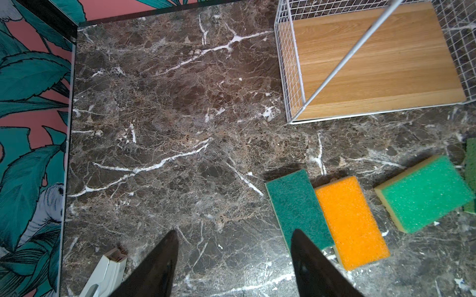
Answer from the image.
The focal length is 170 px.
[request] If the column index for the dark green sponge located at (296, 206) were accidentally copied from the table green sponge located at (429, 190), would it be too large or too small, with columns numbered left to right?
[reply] too large
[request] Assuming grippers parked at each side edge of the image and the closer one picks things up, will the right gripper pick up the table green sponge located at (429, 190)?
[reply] yes
